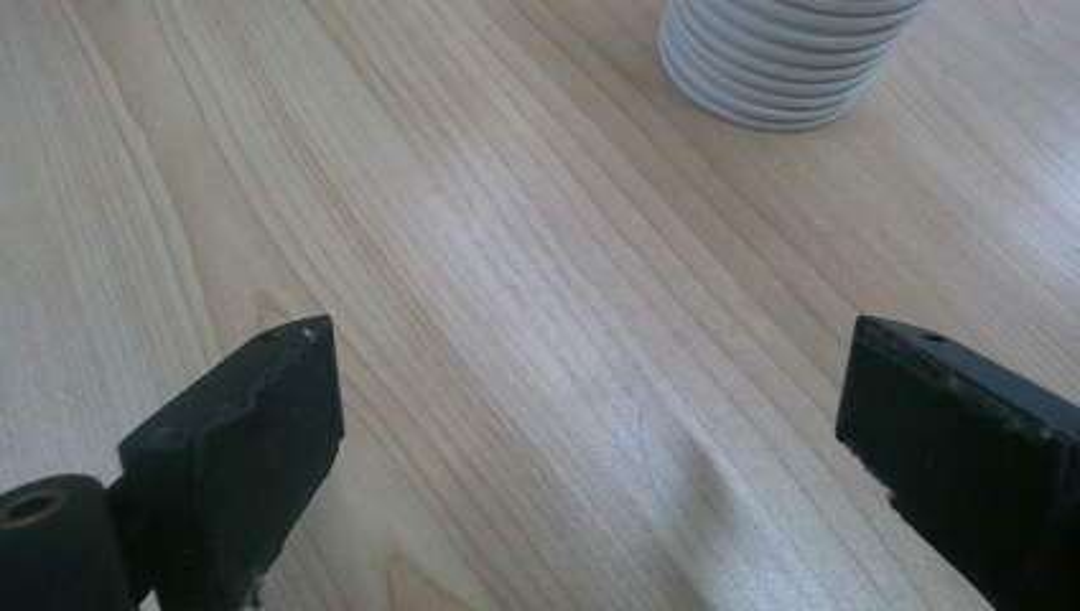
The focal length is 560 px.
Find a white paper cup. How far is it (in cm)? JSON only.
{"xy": [775, 59], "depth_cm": 15.5}
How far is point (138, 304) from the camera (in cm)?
14.1
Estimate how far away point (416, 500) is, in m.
0.123
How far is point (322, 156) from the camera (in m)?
0.165
